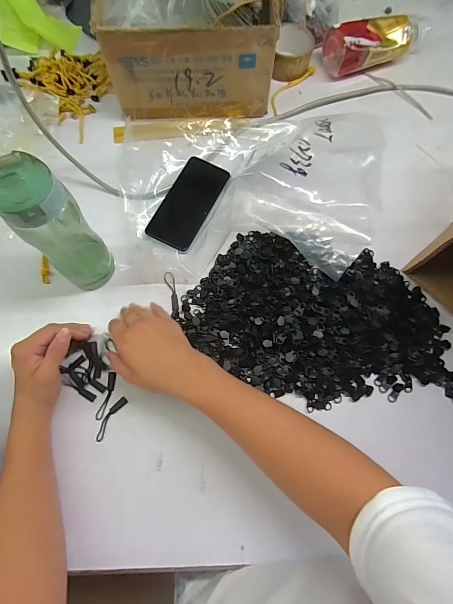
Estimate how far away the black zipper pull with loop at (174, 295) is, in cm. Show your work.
Endpoints: (168, 272), (176, 319)
True span ≈ 7.1 cm
Apparent span = √((176 - 168)² + (319 - 272)²) = 48 px
Focal length ≈ 330 px
Distance from the camera = focal length × true span / apparent span = 330 × 7.1 / 48 = 48.8 cm
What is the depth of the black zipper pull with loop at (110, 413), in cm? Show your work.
Endpoints: (125, 397), (96, 440)
True span ≈ 6.7 cm
Apparent span = √((125 - 96)² + (440 - 397)²) = 52 px
Distance from the camera = focal length × true span / apparent span = 330 × 6.7 / 52 = 42.5 cm
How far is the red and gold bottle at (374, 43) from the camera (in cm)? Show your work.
Endpoints: (322, 56), (426, 23)
True span ≈ 19.7 cm
Apparent span = √((426 - 322)² + (56 - 23)²) = 109 px
Distance from the camera = focal length × true span / apparent span = 330 × 19.7 / 109 = 59.6 cm
